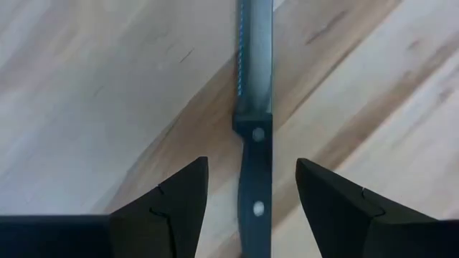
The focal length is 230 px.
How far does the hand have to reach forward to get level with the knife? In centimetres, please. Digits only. 1.8
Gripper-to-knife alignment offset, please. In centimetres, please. right by 0.1, then up by 2.1
